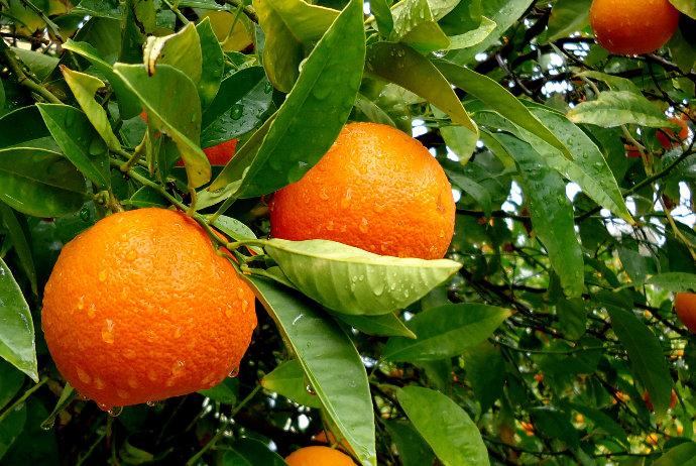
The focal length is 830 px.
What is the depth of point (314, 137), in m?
0.313
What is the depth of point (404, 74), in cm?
34.9
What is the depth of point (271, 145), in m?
0.312
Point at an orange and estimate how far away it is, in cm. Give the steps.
Pixel: (144, 309)
Opposite edges: (43, 311), (253, 309)
Size in the image = √((253 - 43)² + (311 - 309)²) = 210 px
Actual size ≈ 7.9 cm
Depth = focal length · actual size / size in the image = 830 · 7.9 / 210 = 31.2 cm
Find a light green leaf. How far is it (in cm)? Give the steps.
Pixel: (356, 274)
Opposite edges: (265, 250), (445, 280)
Size in the image = √((445 - 265)² + (280 - 250)²) = 182 px
Actual size ≈ 6.4 cm
Depth = focal length · actual size / size in the image = 830 · 6.4 / 182 = 29.2 cm
